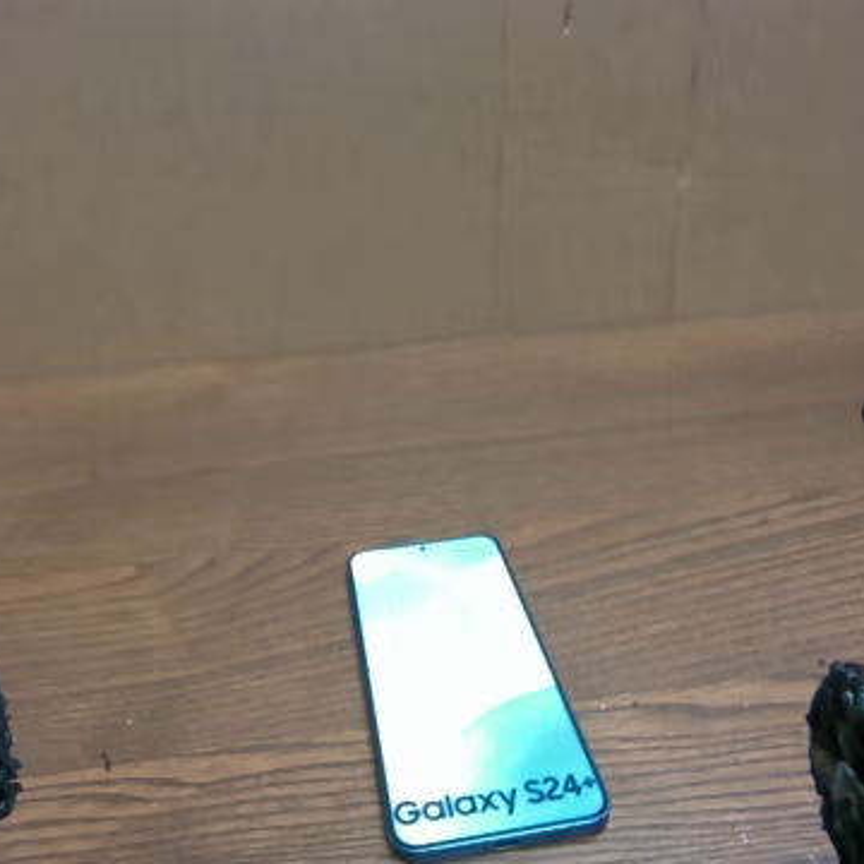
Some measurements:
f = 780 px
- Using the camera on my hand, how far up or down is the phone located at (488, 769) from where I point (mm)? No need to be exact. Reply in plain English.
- Shift 156 millimeters down to line up.
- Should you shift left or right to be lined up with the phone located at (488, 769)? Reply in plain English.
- Should be right.
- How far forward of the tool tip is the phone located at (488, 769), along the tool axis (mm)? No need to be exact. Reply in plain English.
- Something like 124 millimeters.
